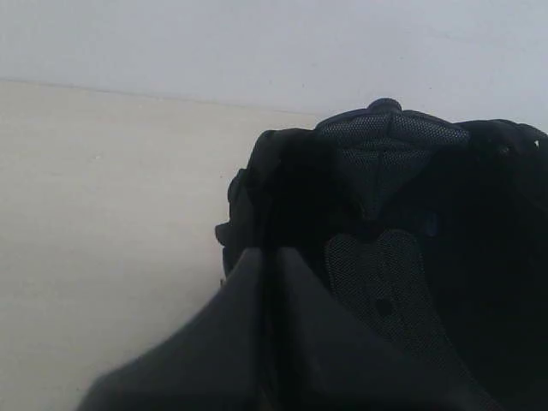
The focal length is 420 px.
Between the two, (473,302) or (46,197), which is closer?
(473,302)

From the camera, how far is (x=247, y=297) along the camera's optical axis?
87mm

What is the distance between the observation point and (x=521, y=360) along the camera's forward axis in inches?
10.02

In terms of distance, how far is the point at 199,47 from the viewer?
64.0 centimetres

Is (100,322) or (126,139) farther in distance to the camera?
(126,139)

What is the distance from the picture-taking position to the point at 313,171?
11.90 inches

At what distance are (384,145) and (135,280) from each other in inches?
9.21

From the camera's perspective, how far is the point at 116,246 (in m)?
0.393

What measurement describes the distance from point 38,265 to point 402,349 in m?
0.299

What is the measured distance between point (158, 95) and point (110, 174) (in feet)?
0.773

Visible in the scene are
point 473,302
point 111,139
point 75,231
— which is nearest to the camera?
point 473,302

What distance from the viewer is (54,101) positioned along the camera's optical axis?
616 millimetres

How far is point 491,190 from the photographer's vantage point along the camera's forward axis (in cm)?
29.4

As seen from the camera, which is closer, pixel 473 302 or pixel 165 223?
pixel 473 302

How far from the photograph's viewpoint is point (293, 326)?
0.078 m

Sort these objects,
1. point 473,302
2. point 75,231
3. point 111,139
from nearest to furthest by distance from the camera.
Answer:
point 473,302
point 75,231
point 111,139

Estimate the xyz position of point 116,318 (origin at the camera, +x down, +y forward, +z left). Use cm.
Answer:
(10.3, 32.9, 12.1)

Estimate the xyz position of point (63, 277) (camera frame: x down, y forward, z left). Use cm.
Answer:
(7.6, 35.5, 17.4)

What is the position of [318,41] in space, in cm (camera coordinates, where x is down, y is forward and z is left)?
(-22.1, 64.6, -7.0)

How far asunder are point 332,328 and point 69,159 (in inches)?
19.44

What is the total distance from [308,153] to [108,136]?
0.359 metres

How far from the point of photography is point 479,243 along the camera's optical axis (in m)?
0.303

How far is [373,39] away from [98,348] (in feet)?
1.843
